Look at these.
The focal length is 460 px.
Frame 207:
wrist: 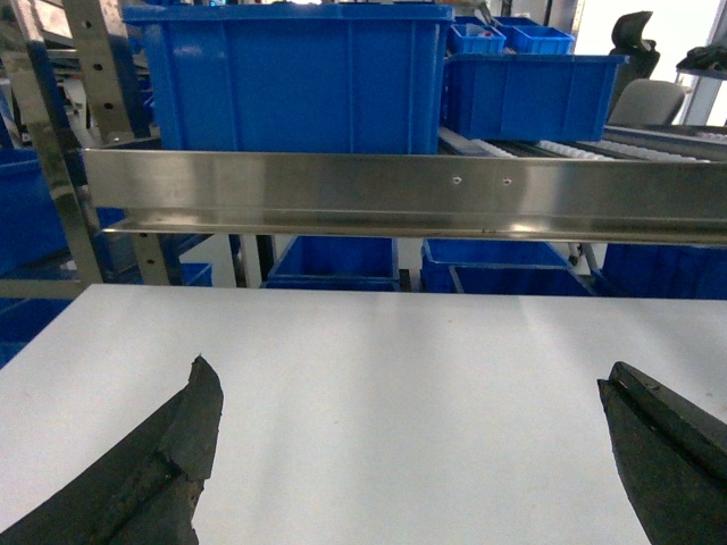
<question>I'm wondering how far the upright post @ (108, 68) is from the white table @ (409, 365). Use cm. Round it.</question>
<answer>55</answer>
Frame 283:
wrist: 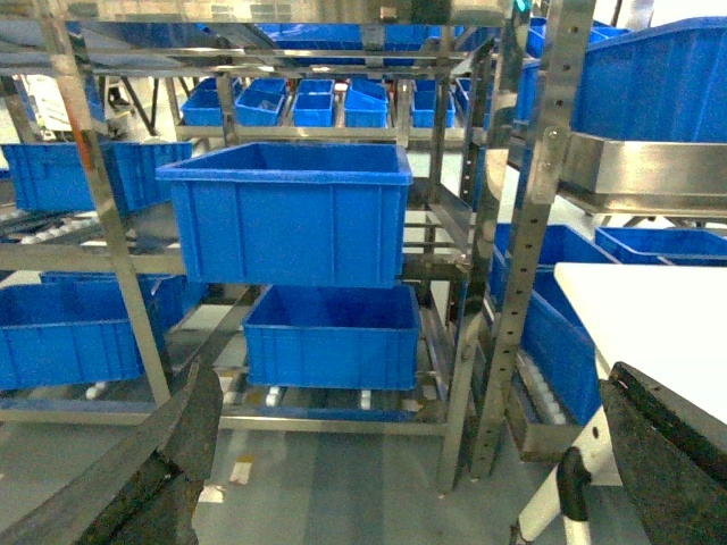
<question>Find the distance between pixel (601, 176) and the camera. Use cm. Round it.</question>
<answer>63</answer>
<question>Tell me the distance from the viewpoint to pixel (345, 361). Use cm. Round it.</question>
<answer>111</answer>
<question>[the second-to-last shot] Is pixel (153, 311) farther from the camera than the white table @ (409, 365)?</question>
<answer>yes</answer>
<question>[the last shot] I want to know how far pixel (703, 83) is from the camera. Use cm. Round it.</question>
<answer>59</answer>
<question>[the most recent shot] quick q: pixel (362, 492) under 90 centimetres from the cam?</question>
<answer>no</answer>
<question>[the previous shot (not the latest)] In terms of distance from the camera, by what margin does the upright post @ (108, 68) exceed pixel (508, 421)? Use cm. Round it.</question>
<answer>18</answer>
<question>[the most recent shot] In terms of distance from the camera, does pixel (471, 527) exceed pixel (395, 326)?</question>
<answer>no</answer>
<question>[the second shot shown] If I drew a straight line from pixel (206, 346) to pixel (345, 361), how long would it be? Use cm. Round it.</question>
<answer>42</answer>
